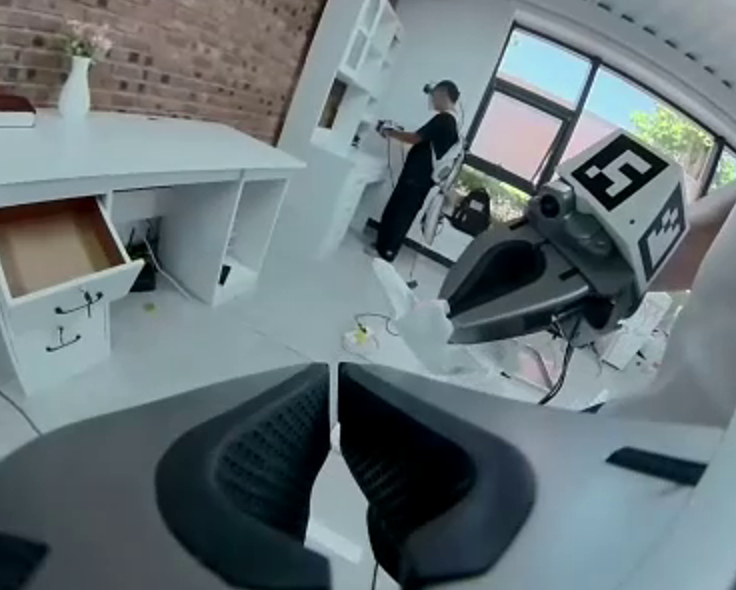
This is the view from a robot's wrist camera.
- what is the distance from camera to point (x=547, y=95) minus the distance to point (x=207, y=39)
Answer in centimeters.
- 170 centimetres.
- What's the camera's distance to the person seen at (x=409, y=171), in centimeters?
- 240 centimetres.
- From this vantage point, how far off is point (x=379, y=17), in centimeters?
- 170 centimetres.
- Guess how far point (x=151, y=283) is from the lens. Answer in centimeters.
- 137 centimetres.
- Report the depth value at point (x=91, y=1). Answer in centimeters.
- 49 centimetres.
- Depth reading at point (x=587, y=25), in centimeters?
- 199 centimetres.
- Estimate how far from the lens point (x=431, y=165) is. Answer in centimeters.
- 232 centimetres.
- Next, the distance between point (x=207, y=39) and the person seen at (x=409, y=171). Answer in centimeters.
- 182 centimetres.
